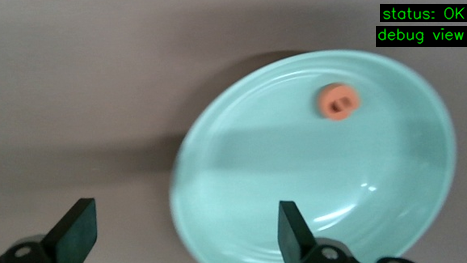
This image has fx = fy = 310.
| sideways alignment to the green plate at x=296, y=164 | 8 cm right |
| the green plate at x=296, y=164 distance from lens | 23 cm |
